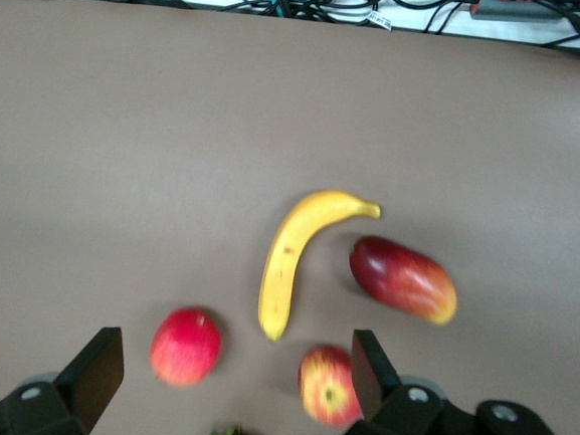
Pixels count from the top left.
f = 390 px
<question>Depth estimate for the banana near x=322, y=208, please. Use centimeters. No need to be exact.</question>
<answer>About 42 cm.</answer>
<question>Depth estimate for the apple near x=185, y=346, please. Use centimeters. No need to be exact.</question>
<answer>About 41 cm.</answer>
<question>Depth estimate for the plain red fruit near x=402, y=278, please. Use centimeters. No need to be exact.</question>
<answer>About 39 cm.</answer>
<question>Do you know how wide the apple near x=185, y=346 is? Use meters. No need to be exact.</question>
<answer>Maybe 0.07 m.</answer>
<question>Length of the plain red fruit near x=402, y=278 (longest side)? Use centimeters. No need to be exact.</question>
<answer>Probably 12 cm.</answer>
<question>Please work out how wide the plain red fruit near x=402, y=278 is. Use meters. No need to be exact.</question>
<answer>Maybe 0.06 m.</answer>
